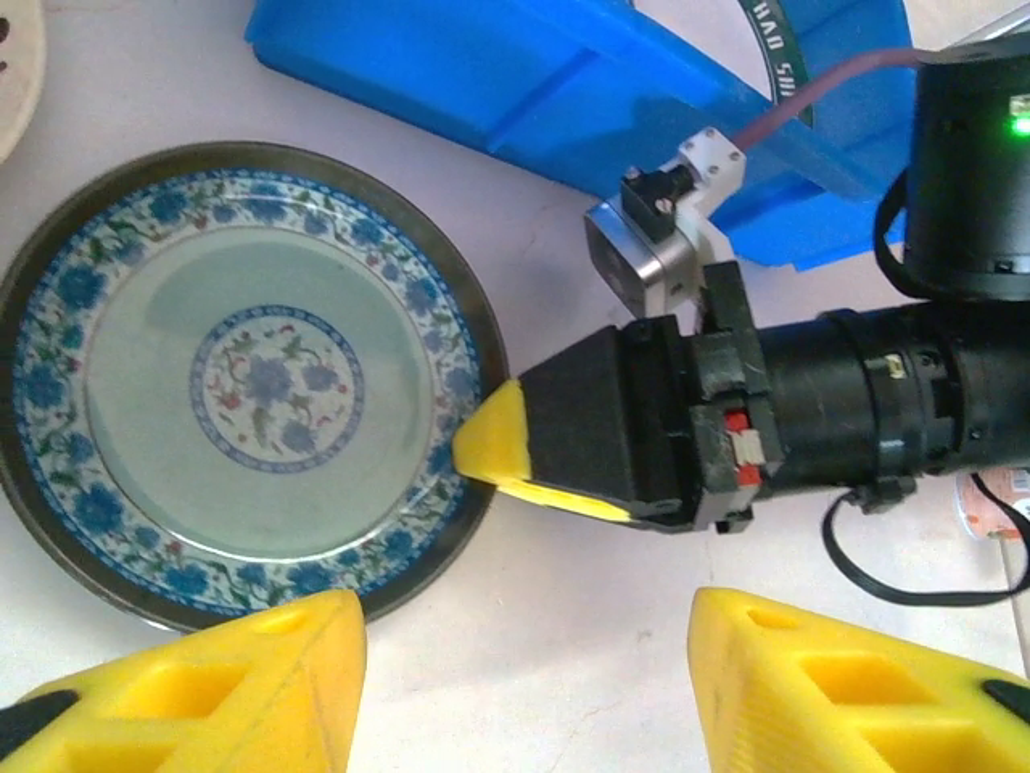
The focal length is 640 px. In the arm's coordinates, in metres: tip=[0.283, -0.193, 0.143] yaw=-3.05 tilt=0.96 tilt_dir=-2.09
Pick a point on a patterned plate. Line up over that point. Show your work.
Patterned plate: pixel (255, 347)
Where the gripper would land: (270, 600)
Error right in the picture ~ -0.011 m
Error up in the picture ~ 0.075 m
Picture right, in the arm's axes = (cos(yaw), sin(yaw)) = (cos(-3.05), sin(-3.05)) = (-0.996, -0.091)
Picture up, in the arm's axes = (-sin(yaw), cos(yaw)) = (0.091, -0.996)
Move = error right * picture right + error up * picture up = -0.011 * (-0.996, -0.091) + 0.075 * (0.091, -0.996) = (0.018, -0.074) m
Target = tip + move = (0.283, -0.193) + (0.018, -0.074) = (0.301, -0.267) m
Length of the move = sqrt(0.018**2 + (-0.074)**2) = 0.076 m
Lined up to begin with (within 0.02 m)? 0.076 >= 0.02, so no
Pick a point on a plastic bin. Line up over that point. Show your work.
Plastic bin: pixel (573, 89)
Where the gripper would land: (270, 600)
Error right in the picture ~ 0.063 m
Error up in the picture ~ 0.166 m
Picture right, in the arm's axes = (cos(yaw), sin(yaw)) = (cos(-3.05), sin(-3.05)) = (-0.996, -0.091)
Picture up, in the arm's axes = (-sin(yaw), cos(yaw)) = (0.091, -0.996)
Move = error right * picture right + error up * picture up = 0.063 * (-0.996, -0.091) + 0.166 * (0.091, -0.996) = (-0.048, -0.171) m
Target = tip + move = (0.283, -0.193) + (-0.048, -0.171) = (0.235, -0.364) m
Length of the move = sqrt((-0.048)**2 + (-0.171)**2) = 0.178 m
Lined up to begin with (within 0.02 m)? 0.178 >= 0.02, so no
